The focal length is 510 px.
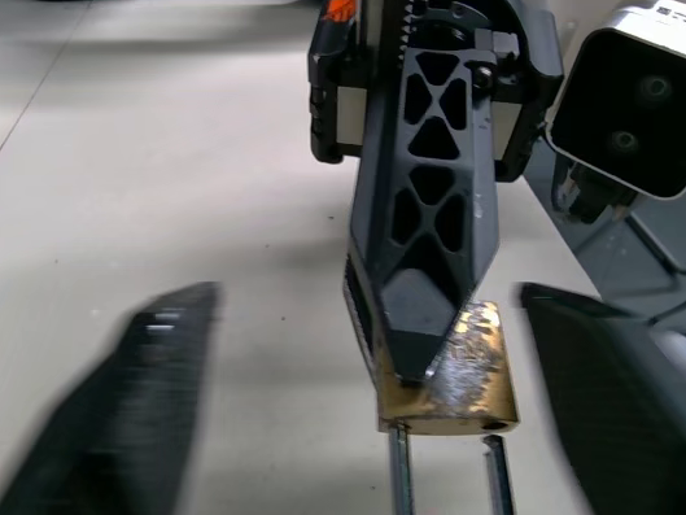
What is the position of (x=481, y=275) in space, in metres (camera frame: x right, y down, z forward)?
(0.024, 0.003, 0.092)

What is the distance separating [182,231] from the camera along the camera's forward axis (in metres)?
0.312

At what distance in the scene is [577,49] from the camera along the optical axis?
143 millimetres

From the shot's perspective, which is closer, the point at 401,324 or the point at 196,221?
the point at 401,324

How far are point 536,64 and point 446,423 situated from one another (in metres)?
0.083

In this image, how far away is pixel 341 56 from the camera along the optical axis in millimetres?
116

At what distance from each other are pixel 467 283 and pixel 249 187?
0.913ft

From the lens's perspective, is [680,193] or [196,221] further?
[196,221]

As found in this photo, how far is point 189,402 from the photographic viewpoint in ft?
0.260

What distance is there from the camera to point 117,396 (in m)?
0.063

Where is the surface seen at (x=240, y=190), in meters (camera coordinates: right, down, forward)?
(-0.070, -0.046, 0.348)

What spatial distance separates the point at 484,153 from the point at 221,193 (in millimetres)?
263

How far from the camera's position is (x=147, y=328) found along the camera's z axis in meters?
0.076

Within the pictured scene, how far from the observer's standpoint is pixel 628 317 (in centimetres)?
8.2

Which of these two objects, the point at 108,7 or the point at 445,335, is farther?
the point at 108,7

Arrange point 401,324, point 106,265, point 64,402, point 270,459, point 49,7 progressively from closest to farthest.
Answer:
point 64,402 → point 401,324 → point 270,459 → point 106,265 → point 49,7

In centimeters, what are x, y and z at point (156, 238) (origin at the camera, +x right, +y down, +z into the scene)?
(-11.4, -1.2, 30.6)

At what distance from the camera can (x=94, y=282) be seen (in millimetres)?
277

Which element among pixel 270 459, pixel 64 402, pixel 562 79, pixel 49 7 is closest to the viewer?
pixel 64 402

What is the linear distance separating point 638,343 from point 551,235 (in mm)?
283

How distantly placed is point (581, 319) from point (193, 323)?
0.213 feet

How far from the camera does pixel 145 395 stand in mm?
64

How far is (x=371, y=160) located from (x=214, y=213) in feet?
0.792
